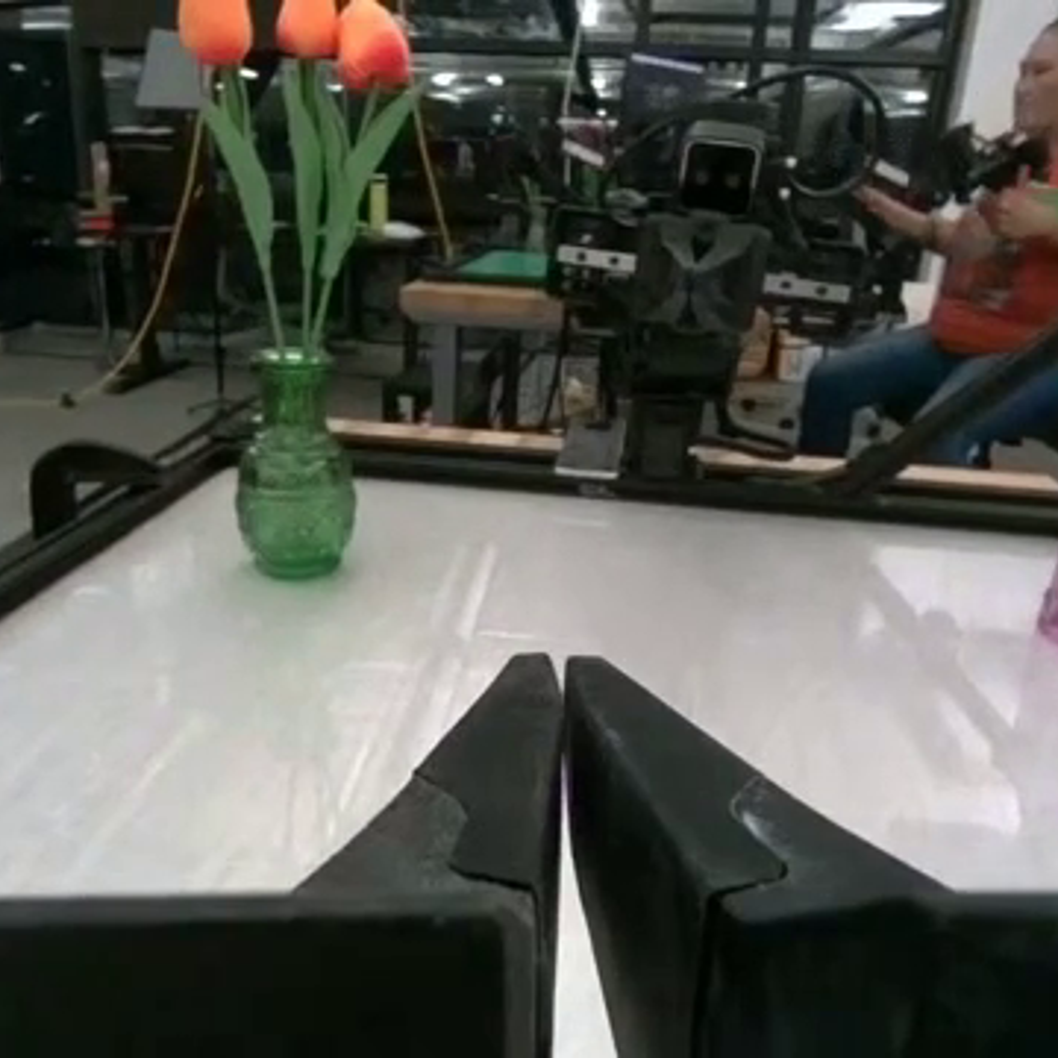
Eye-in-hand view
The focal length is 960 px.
If the camera swivels sideways, in which direction, right or left, does the green vase get centred before it is lost?
=> left
Assuming grippers parked at each side edge of the image and the closer one picks things up, will the right gripper pick up the green vase?
=> no
